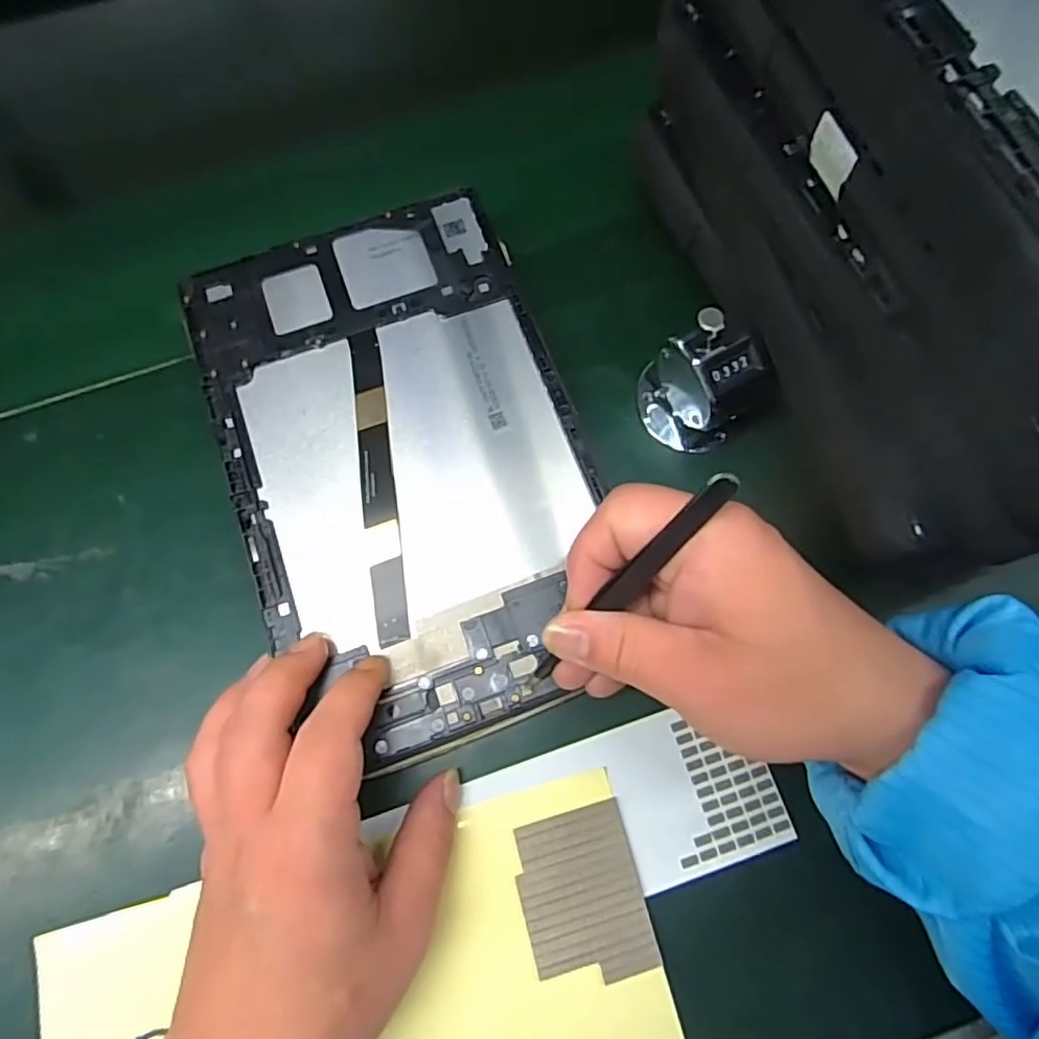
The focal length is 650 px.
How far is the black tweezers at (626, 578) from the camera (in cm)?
21.9
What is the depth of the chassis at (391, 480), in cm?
28.3
